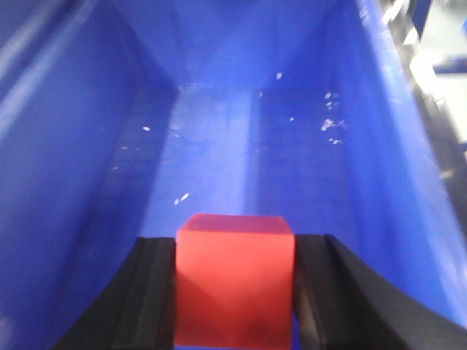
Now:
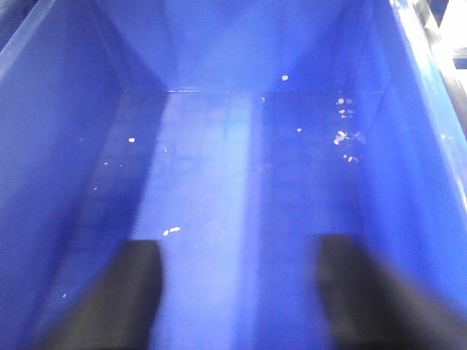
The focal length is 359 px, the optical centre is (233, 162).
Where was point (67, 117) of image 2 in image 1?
[95, 105]
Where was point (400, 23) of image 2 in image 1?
[368, 23]
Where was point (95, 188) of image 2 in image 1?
[114, 168]
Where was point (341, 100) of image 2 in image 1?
[329, 94]
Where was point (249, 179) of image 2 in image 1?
[248, 159]
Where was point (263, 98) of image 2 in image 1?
[260, 93]
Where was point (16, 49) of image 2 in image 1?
[59, 46]
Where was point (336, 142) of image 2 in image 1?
[324, 128]
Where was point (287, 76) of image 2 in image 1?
[281, 74]
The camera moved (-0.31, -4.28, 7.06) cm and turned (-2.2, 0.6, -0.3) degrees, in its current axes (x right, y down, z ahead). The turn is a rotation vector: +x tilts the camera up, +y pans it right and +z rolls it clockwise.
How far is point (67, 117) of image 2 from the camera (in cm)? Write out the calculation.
In image 1: (95, 105)
Lens distortion: small
Without the rotation = (95, 105) rotated by (2.2, -0.6, 0.3) degrees = (90, 90)
Shift in y = 90 - 117 = -27 px
Pixels from centre = 90 - 162 = -72 px
Depth = (focal length * move down - pixels from centre * move ahead) / shift = (359 * (-4.28) - (-72) * 7.06) / (-27) = (-1536.52 - (-508.32)) / (-27) = -1028.2 / (-27) = 38.1 cm
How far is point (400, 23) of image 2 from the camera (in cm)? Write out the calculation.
In image 1: (368, 23)
Lens distortion: small
Without the rotation = (368, 23) rotated by (2.2, -0.6, 0.3) degrees = (367, 8)
Shift in x = 367 - 400 = -33 px
Pixels from centre = 367 - 233 = 134 px
Depth = (focal length * move right - pixels from centre * move ahead) / shift = (359 * (-0.31) - 134 * 7.06) / (-33) = (-111.29 - 946.04) / (-33) = -1057.33 / (-33) = 32.0 cm
